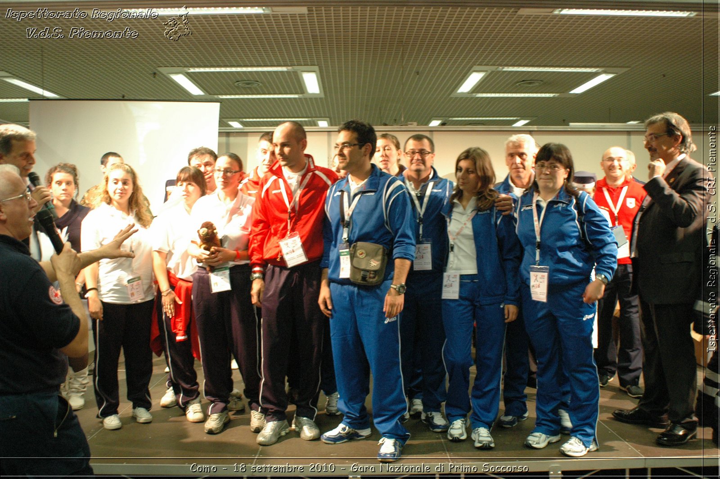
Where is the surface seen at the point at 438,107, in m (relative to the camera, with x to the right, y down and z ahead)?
(1.32, -2.23, 8.12)

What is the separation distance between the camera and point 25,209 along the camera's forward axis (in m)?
1.73

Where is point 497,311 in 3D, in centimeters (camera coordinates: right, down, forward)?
(74, 39, 259)

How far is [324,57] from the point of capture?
18.1 feet

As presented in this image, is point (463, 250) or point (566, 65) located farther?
point (566, 65)

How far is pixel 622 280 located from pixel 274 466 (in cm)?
275

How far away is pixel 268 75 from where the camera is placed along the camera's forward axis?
602 centimetres

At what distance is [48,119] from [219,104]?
1392 millimetres

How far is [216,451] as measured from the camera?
2.52 metres

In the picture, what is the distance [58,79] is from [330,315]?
4.44m

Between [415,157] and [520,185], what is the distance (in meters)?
0.78

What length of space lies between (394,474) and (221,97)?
6077mm

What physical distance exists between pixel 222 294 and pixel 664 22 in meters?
4.69

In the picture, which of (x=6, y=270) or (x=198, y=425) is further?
(x=198, y=425)

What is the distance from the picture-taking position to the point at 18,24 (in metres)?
3.63

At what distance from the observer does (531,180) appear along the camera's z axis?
3.13m

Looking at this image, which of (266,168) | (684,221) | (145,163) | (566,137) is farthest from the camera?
(566,137)

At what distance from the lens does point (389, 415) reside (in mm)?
2457

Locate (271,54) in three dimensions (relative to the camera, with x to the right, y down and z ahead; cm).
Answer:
(-96, -201, 523)

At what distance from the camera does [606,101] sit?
7.40 m

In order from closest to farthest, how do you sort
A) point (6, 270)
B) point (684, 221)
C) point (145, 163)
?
point (6, 270)
point (684, 221)
point (145, 163)

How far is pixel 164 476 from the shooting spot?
8.35 ft

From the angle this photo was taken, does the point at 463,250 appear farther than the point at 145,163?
No
